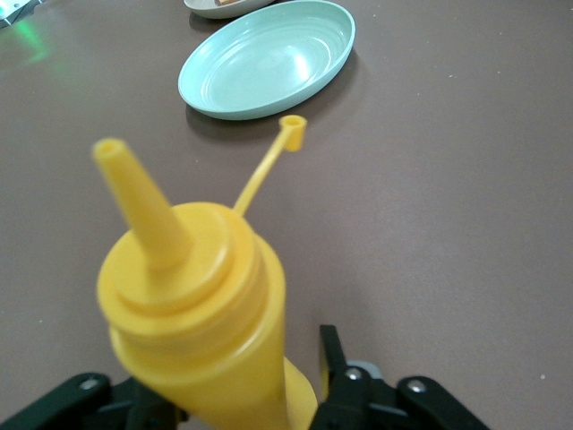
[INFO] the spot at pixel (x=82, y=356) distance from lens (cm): 24.8
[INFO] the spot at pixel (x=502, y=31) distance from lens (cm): 31.5
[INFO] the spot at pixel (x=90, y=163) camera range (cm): 39.1
